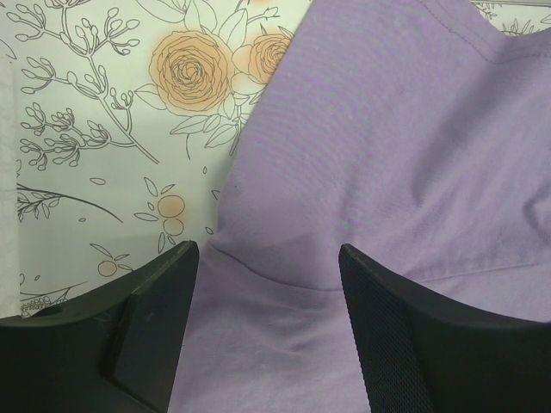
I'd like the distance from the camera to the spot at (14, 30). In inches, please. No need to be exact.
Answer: 6
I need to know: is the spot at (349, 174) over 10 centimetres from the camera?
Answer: yep
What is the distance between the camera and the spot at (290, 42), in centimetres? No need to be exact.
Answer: 17
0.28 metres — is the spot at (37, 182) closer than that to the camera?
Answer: yep
